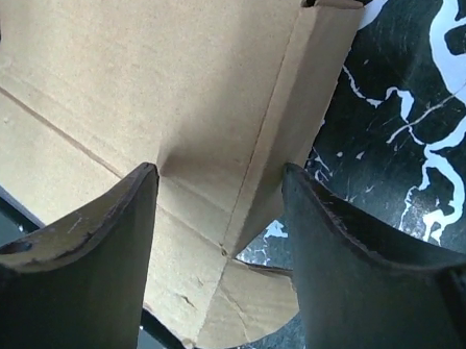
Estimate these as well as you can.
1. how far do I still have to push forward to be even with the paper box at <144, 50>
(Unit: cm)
3.4 cm
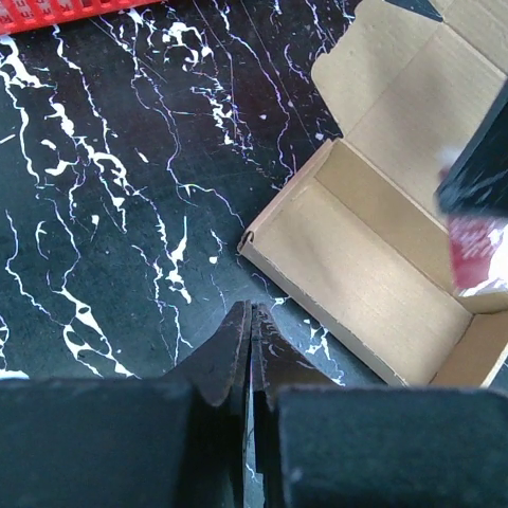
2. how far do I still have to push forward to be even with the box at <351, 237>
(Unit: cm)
14.1 cm
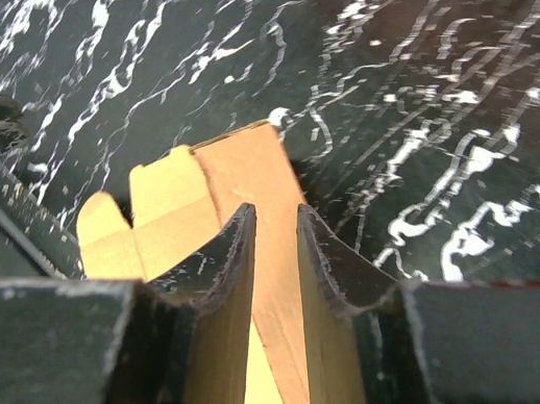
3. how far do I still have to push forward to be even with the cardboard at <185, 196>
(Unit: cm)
11.5 cm
